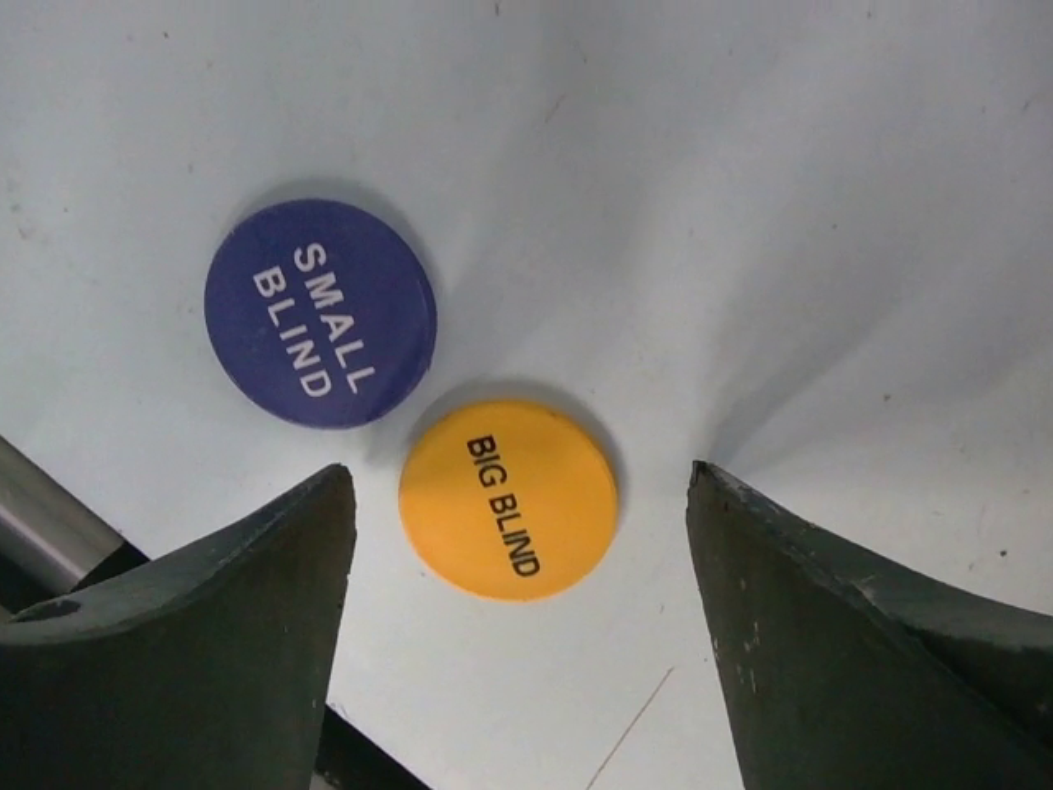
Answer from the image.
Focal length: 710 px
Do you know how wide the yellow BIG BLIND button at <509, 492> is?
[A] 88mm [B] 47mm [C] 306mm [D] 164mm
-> [B] 47mm
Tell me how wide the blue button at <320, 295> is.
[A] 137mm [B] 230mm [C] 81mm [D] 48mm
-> [D] 48mm
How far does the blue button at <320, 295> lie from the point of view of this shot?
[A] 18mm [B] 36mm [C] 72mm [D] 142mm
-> [D] 142mm
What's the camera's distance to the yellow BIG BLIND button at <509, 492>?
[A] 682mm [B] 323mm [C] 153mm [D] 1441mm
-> [C] 153mm
